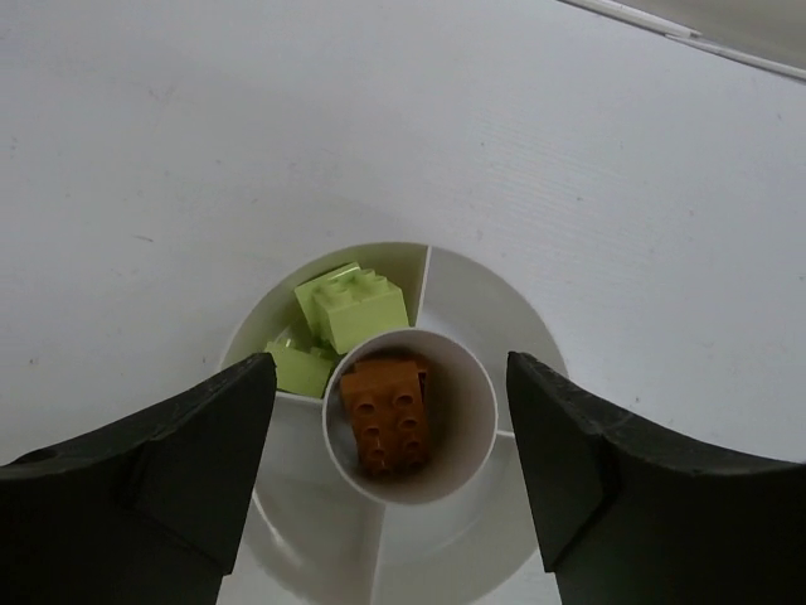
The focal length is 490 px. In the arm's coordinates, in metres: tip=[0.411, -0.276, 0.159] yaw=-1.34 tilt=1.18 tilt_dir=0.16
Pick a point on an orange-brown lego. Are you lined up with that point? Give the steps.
Orange-brown lego: at (391, 410)
Where the gripper would land if lowered straight down: (371, 385)
Gap right in the picture ~ 0.009 m
Gap up in the picture ~ -0.008 m
Picture right, in the arm's axes = (cos(yaw), sin(yaw)) = (cos(-1.34), sin(-1.34)) = (0.229, -0.973)
Picture up, in the arm's axes = (-sin(yaw), cos(yaw)) = (0.973, 0.229)
Move = gap right * picture right + gap up * picture up = 0.009 * (0.229, -0.973) + (-0.008) * (0.973, 0.229) = (-0.006, -0.011) m
Target = tip + move = (0.411, -0.276) + (-0.006, -0.011) = (0.405, -0.287) m
Distance to move = sqrt((-0.006)**2 + (-0.011)**2) = 0.013 m
Lined up (within 0.02 m)? 0.013 < 0.02, so yes
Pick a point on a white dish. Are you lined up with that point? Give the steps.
White dish: at (466, 296)
Where the gripper would land if lowered straight down: (371, 385)
Gap right in the picture ~ 0.046 m
Gap up in the picture ~ 0.044 m
Picture right, in the arm's axes = (cos(yaw), sin(yaw)) = (cos(-1.34), sin(-1.34)) = (0.229, -0.973)
Picture up, in the arm's axes = (-sin(yaw), cos(yaw)) = (0.973, 0.229)
Move = gap right * picture right + gap up * picture up = 0.046 * (0.229, -0.973) + 0.044 * (0.973, 0.229) = (0.053, -0.035) m
Target = tip + move = (0.411, -0.276) + (0.053, -0.035) = (0.464, -0.311) m
Distance to move = sqrt(0.053**2 + (-0.035)**2) = 0.064 m
Lined up (within 0.02 m)? 0.064 >= 0.02, so no
